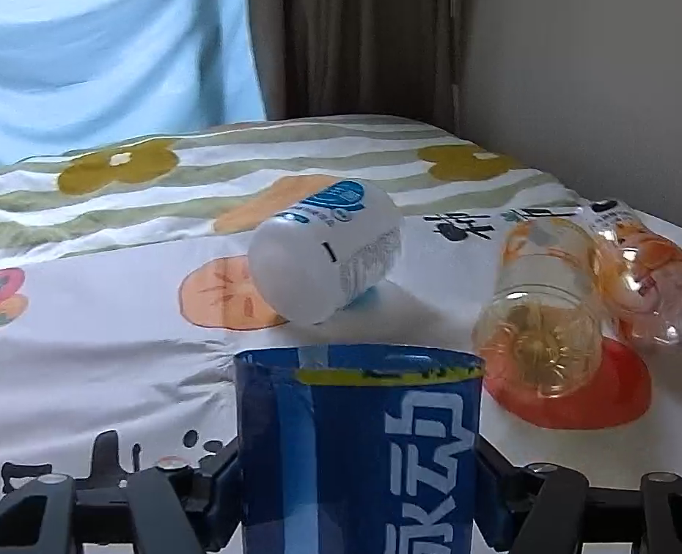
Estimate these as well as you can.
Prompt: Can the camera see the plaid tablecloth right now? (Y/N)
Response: N

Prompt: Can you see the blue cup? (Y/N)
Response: Y

